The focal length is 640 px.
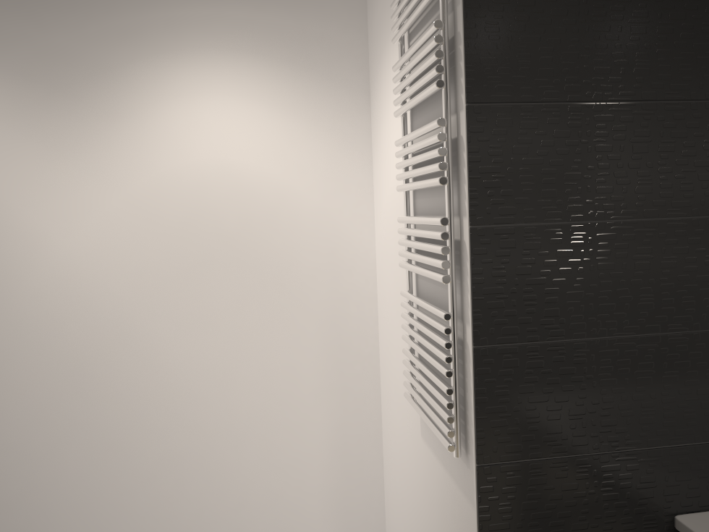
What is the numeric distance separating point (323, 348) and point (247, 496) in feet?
2.22

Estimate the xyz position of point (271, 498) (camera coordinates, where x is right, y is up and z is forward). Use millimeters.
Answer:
(-341, -953, 2676)

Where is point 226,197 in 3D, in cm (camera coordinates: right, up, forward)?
(-51, 27, 255)

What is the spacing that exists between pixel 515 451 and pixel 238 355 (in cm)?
137

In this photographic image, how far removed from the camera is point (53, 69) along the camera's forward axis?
95.0 inches

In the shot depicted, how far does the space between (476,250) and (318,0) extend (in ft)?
5.05

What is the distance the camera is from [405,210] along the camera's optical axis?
197 cm

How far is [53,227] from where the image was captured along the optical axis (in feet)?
8.07

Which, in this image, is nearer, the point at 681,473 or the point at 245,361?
the point at 681,473

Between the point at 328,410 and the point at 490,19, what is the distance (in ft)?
5.74

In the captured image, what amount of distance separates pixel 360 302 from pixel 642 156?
4.54ft

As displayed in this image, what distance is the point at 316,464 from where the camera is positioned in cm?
269

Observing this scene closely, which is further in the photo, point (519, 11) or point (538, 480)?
point (538, 480)

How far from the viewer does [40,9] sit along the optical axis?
239cm

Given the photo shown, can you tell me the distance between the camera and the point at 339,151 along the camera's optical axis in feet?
8.54

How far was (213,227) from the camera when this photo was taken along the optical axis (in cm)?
255

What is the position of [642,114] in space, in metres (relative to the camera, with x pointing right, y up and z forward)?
(0.68, 0.36, 1.51)

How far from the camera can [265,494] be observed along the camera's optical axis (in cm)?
267

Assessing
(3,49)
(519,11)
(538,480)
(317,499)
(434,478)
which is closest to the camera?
(519,11)

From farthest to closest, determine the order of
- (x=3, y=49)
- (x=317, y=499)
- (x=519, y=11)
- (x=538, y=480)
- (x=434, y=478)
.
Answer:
(x=317, y=499) → (x=3, y=49) → (x=434, y=478) → (x=538, y=480) → (x=519, y=11)

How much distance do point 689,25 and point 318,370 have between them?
1797 millimetres

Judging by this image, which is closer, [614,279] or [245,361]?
[614,279]

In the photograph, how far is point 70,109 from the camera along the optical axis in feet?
7.98
